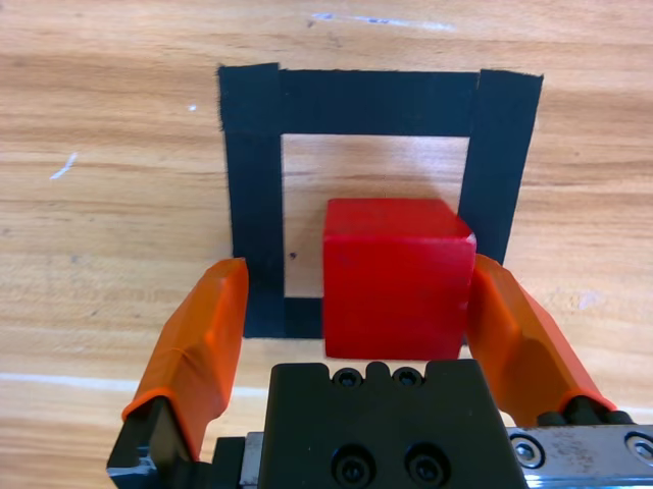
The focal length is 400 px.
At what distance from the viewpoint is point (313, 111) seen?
5.18 inches

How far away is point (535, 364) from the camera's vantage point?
0.312ft

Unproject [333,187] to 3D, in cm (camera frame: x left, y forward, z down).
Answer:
(-0.3, 14.1, -2.1)

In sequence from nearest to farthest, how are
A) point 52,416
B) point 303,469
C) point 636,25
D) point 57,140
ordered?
point 303,469, point 636,25, point 57,140, point 52,416

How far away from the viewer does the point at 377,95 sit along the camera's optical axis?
5.06 inches

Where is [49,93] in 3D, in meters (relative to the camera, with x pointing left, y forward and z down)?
(0.093, 0.133, -0.052)

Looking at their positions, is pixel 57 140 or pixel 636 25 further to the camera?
pixel 57 140

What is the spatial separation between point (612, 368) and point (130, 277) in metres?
0.200

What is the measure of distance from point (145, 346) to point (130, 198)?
66 mm

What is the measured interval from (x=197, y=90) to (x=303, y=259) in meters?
0.069

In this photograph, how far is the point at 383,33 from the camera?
122 millimetres

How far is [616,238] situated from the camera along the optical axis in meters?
0.143

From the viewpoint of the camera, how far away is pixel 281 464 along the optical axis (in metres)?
0.061

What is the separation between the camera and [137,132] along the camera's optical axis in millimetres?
137

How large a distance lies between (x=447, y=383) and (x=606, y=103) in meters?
0.110

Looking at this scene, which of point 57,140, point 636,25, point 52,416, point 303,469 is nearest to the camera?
point 303,469

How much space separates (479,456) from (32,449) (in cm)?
23.0

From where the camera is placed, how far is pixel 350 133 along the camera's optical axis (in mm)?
134

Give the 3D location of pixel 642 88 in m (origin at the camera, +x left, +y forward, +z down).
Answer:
(-0.099, 0.124, -0.050)

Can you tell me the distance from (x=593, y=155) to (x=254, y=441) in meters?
0.135

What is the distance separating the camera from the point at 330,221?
0.382 feet

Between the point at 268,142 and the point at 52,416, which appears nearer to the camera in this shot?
the point at 268,142

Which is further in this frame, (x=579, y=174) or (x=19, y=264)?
(x=19, y=264)
